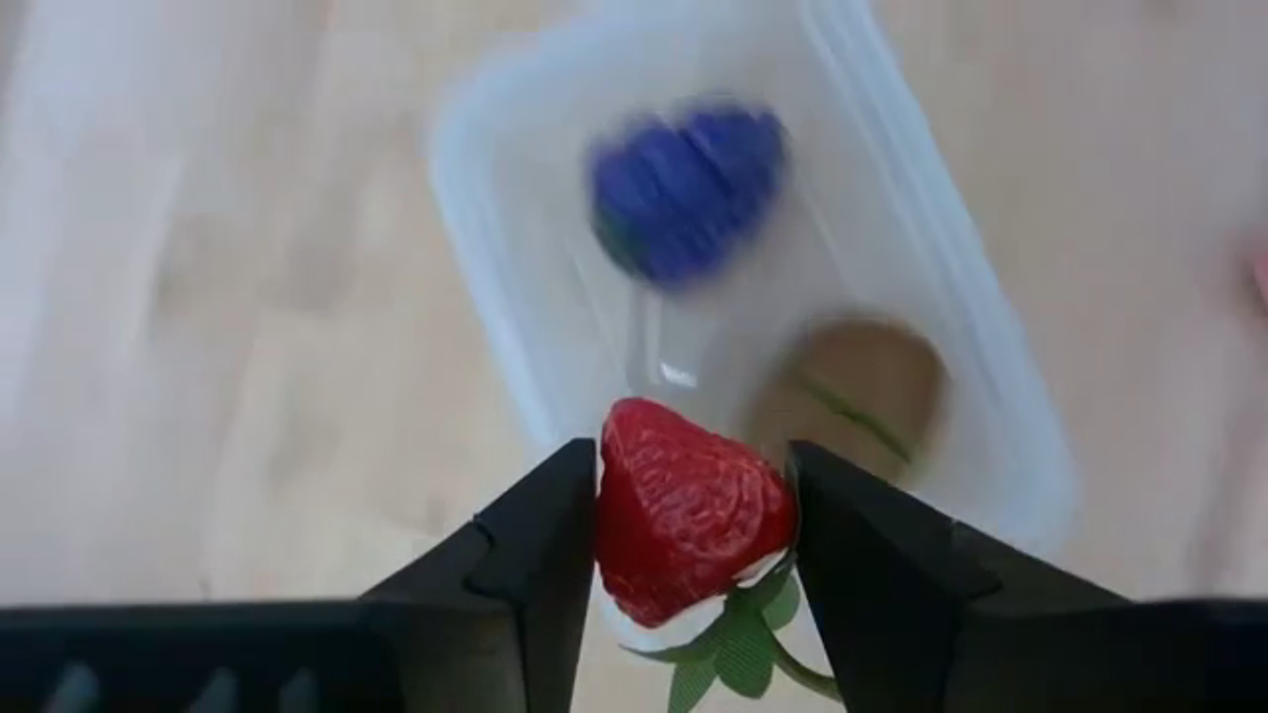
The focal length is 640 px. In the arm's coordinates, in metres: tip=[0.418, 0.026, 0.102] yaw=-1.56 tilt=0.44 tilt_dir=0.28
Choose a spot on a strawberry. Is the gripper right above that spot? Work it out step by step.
Strawberry: pixel (682, 508)
Spot straight below the gripper: (698, 474)
Offset right in the picture ≈ -0.002 m
Offset up in the picture ≈ -0.003 m
Picture right, in the arm's axes = (cos(yaw), sin(yaw)) = (cos(-1.56), sin(-1.56)) = (0.011, -1.000)
Picture up, in the arm's axes = (-sin(yaw), cos(yaw)) = (1.000, 0.011)
Move = offset right * picture right + offset up * picture up = -0.002 * (0.011, -1.000) + (-0.003) * (1.000, 0.011) = (-0.003, 0.002) m
Goal = tip + move = (0.418, 0.026) + (-0.003, 0.002) = (0.415, 0.028) m
Length of the move = sqrt((-0.003)^2 + 0.002^2) = 0.004 m
Lined up (within 0.02 m)? 0.004 < 0.02, so yes
